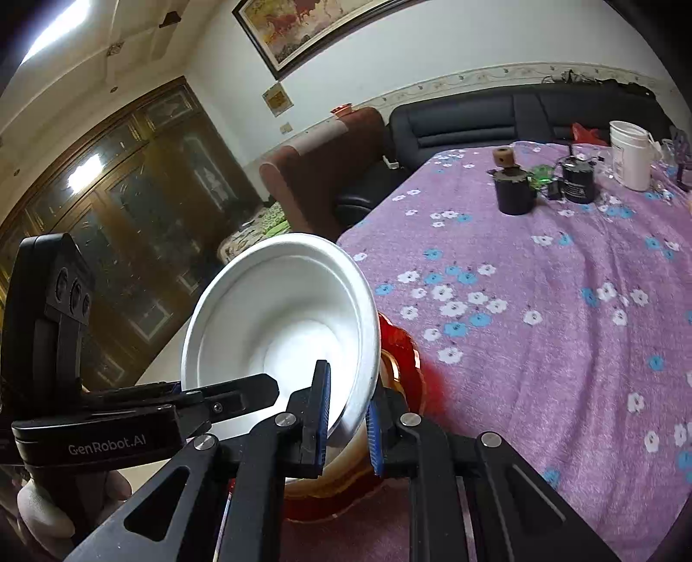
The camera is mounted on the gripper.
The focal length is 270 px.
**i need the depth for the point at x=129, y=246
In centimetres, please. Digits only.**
205

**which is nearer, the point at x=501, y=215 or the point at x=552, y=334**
point at x=552, y=334

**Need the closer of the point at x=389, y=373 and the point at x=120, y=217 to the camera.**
point at x=389, y=373

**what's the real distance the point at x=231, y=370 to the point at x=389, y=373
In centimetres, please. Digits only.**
11

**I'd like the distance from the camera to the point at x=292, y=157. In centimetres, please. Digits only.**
117

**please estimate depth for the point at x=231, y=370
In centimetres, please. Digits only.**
16

